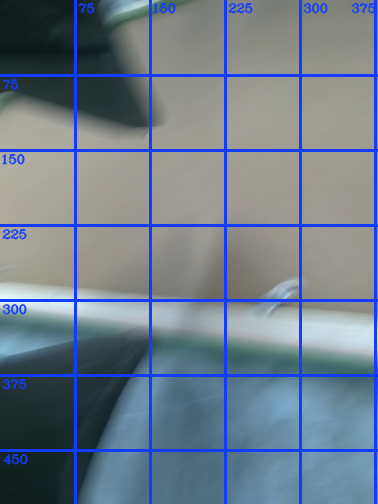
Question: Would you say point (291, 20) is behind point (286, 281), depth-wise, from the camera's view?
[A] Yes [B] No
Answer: [A]

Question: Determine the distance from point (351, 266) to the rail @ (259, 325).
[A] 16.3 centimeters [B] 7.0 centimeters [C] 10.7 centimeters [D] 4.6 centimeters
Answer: [D]

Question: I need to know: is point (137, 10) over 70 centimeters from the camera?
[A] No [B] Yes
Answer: [A]

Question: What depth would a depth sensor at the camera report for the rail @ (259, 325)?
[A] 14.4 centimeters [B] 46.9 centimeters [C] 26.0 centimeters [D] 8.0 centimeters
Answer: [A]

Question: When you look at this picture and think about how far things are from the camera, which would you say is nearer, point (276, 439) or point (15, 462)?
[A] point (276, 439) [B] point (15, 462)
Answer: [B]

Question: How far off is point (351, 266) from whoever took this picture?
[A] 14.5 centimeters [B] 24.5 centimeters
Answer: [A]

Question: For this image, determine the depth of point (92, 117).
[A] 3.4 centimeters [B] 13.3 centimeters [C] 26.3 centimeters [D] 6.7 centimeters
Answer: [B]

